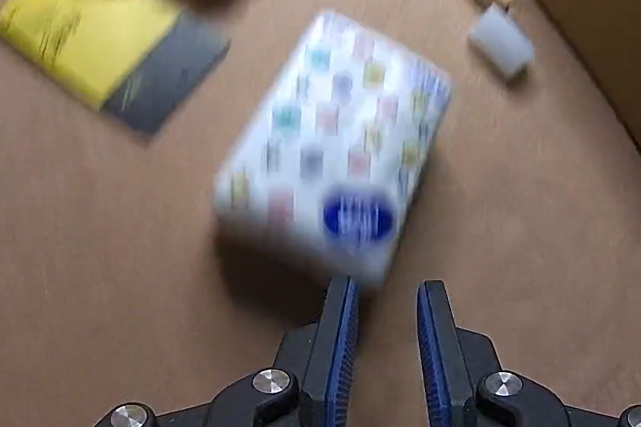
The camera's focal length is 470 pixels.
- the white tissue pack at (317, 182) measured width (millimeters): 53
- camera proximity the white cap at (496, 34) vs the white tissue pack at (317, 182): white tissue pack
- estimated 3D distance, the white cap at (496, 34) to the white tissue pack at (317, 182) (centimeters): 12
